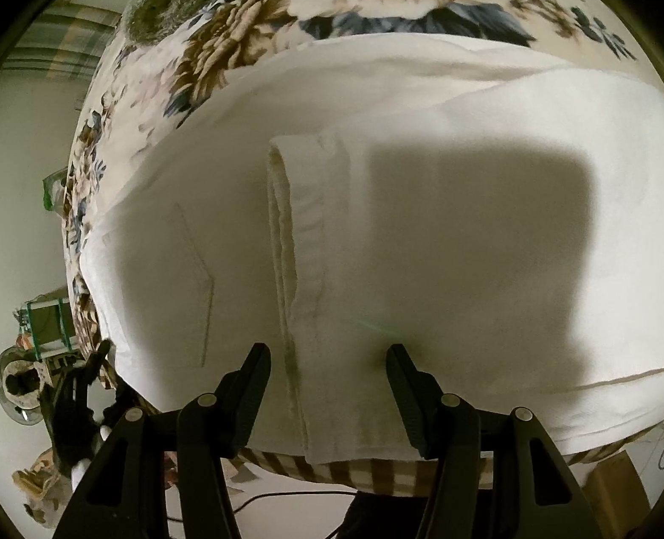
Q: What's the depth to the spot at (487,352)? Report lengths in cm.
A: 9.7 centimeters
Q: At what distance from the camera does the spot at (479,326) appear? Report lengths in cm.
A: 9.9 centimeters
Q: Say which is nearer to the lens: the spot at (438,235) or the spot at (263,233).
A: the spot at (438,235)
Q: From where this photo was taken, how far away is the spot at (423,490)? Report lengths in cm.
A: 11.9 centimeters
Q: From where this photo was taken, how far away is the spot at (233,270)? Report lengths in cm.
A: 15.5 centimeters
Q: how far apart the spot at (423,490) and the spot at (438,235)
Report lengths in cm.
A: 16.1 centimeters
